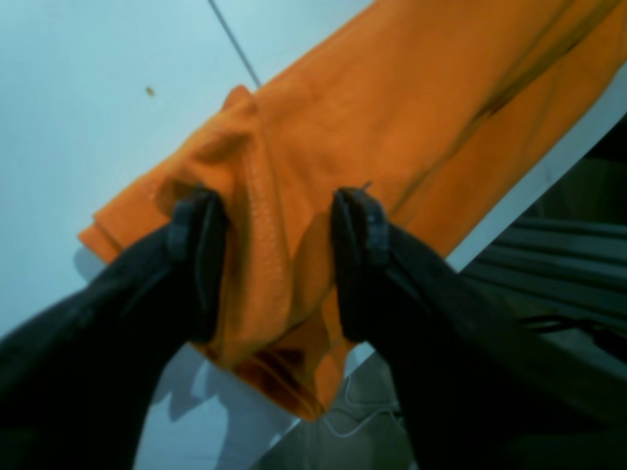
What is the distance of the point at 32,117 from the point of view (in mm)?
105

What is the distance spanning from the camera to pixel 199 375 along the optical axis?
139mm

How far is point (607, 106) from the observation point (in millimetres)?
234

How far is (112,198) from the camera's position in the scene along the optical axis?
0.367ft

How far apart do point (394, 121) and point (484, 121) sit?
0.200ft

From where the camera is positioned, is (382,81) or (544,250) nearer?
(382,81)

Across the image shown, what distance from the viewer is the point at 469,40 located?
0.522 ft

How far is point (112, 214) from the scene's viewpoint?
4.30 inches

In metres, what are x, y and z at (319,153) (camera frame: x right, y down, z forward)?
(0.002, -0.030, 0.132)

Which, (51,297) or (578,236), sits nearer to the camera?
(51,297)

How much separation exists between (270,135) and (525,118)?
0.446ft

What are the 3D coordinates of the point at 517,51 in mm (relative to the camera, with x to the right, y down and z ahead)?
(90, -81, 166)

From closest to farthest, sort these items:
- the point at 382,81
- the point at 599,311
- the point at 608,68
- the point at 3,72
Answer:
the point at 3,72, the point at 382,81, the point at 608,68, the point at 599,311

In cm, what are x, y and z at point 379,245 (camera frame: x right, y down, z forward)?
(1.4, 0.2, 7.8)

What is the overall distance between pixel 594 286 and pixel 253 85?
310mm

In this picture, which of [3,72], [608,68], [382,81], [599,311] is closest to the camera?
[3,72]

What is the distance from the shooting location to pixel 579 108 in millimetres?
202

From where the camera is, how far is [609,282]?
0.287 meters

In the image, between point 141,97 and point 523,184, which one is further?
point 523,184

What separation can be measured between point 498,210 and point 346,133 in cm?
11.1

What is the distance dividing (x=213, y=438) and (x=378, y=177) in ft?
0.418

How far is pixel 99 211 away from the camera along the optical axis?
0.109 meters

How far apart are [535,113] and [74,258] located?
21.7 centimetres
